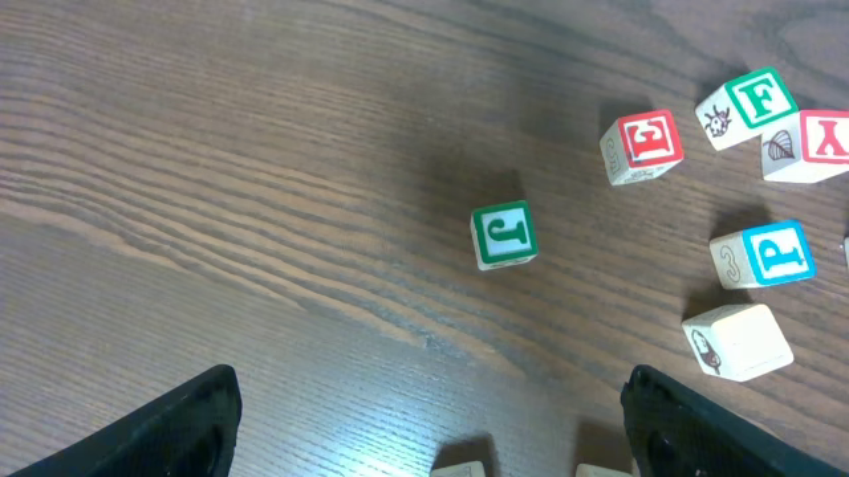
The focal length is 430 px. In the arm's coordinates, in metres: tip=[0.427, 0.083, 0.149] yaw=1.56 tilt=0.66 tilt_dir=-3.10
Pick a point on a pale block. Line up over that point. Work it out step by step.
Pale block: pixel (735, 337)
Spot straight below the gripper: (437, 352)
Offset right in the image ~ 0.148 m
Offset up in the image ~ 0.010 m
Image right, in the arm's axes = (cos(yaw), sin(yaw)) = (cos(1.56), sin(1.56)) = (0.011, 1.000)
Image up, in the arm's axes = (-sin(yaw), cos(yaw)) = (-1.000, 0.011)
Move = offset right * image right + offset up * image up = 0.148 * (0.011, 1.000) + 0.010 * (-1.000, 0.011) = (-0.008, 0.148) m
Goal = tip + move = (0.427, 0.083) + (-0.008, 0.148) = (0.419, 0.231) m
Distance to move = sqrt((-0.008)**2 + 0.148**2) = 0.148 m
Lined up to begin with (within 0.02 m)? 0.148 >= 0.02, so no
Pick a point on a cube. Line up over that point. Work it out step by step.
Cube: pixel (762, 256)
Spot straight below the gripper: (437, 352)
Offset right in the image ~ 0.165 m
Offset up in the image ~ 0.051 m
Image right, in the arm's axes = (cos(yaw), sin(yaw)) = (cos(1.56), sin(1.56)) = (0.011, 1.000)
Image up, in the arm's axes = (-sin(yaw), cos(yaw)) = (-1.000, 0.011)
Move = offset right * image right + offset up * image up = 0.165 * (0.011, 1.000) + 0.051 * (-1.000, 0.011) = (-0.049, 0.166) m
Goal = tip + move = (0.427, 0.083) + (-0.049, 0.166) = (0.378, 0.249) m
Distance to move = sqrt((-0.049)**2 + 0.166**2) = 0.173 m
Lined up to begin with (within 0.02 m)? 0.173 >= 0.02, so no
